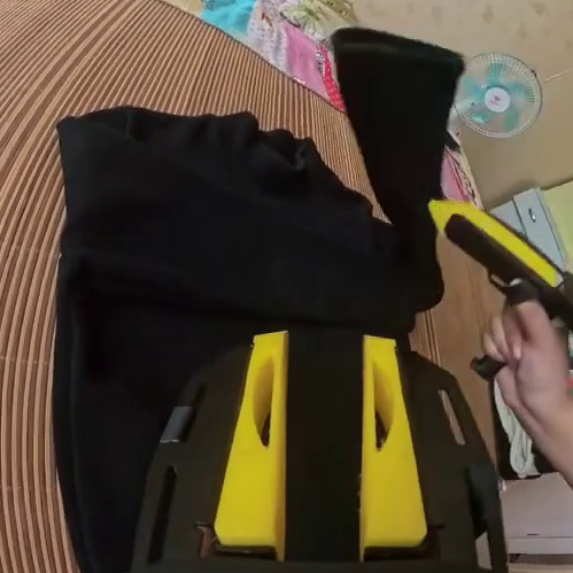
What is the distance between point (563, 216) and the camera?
1.78 meters

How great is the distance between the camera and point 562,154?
163.8cm

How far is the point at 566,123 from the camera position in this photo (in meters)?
1.43

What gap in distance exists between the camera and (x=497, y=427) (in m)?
0.67

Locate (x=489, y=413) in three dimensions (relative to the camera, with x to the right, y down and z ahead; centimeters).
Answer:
(52.1, 31.4, 67.6)

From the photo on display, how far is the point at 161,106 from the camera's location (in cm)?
39.4

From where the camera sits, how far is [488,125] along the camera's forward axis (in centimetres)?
121.1

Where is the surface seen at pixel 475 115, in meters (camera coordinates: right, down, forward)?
(0.813, -0.814, 1.214)

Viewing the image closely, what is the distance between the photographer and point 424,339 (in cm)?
58.9

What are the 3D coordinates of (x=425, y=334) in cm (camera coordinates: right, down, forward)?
(27.6, 9.1, 59.8)

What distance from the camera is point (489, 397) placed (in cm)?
70.2

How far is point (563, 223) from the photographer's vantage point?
178.0 centimetres
